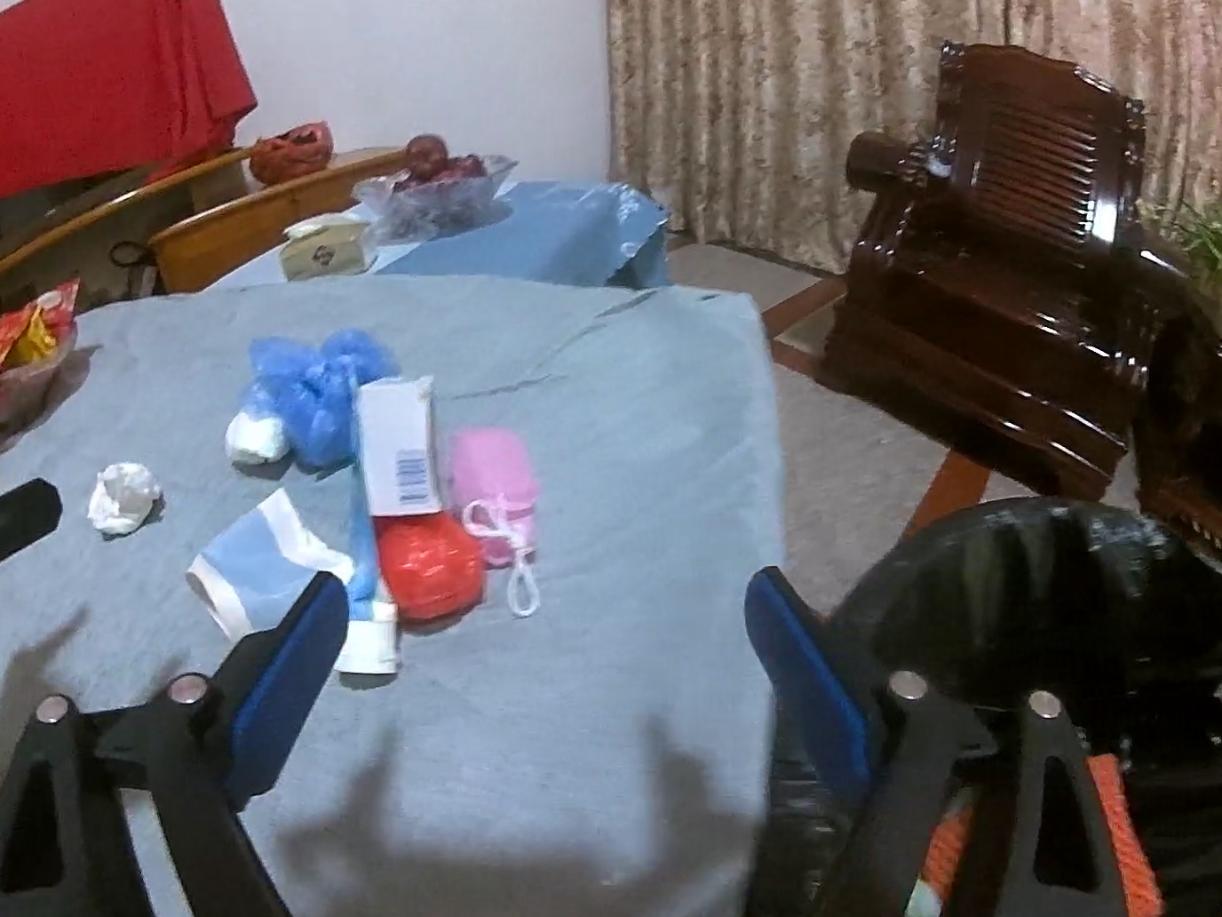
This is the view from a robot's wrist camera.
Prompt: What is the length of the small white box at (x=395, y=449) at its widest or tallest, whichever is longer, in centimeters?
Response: It's 5.7cm long.

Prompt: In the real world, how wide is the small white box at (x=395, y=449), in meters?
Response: 0.032m

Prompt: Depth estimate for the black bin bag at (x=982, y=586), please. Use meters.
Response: Depth: 0.201m.

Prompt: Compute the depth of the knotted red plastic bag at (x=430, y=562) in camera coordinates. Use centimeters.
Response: Close to 21.8cm.

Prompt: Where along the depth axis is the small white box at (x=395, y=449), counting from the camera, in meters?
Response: The depth is 0.220m.

